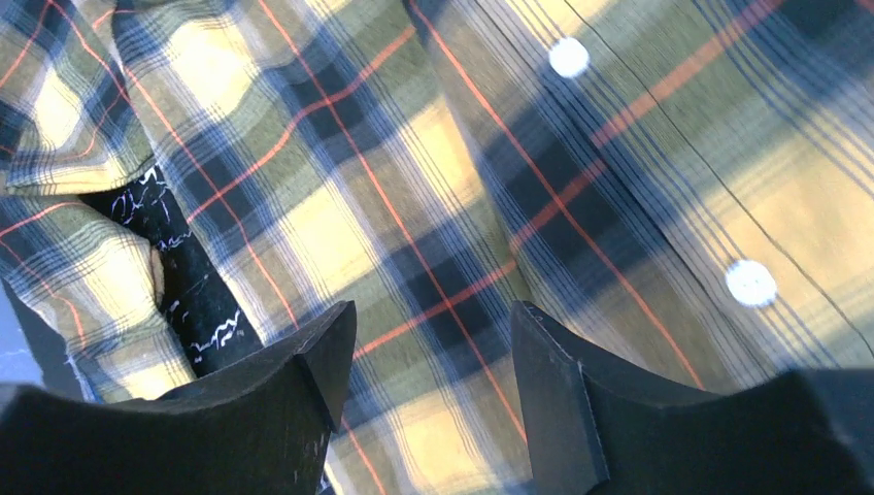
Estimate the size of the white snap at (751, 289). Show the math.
Physical size ≈ 1.5 cm
Endpoints: (751, 260), (751, 306)
Size in pixels = 306 - 260 = 46 px
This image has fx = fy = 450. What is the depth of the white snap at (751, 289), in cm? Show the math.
Distance = focal length * physical size / size in pixels = 450 * 1.5 / 46 = 14.7 cm
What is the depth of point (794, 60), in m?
0.138
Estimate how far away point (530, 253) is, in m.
0.184
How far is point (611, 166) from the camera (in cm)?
16.0
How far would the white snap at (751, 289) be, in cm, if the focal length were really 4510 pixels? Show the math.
Distance = focal length * physical size / size in pixels = 4510 * 1.5 / 46 = 147.1 cm
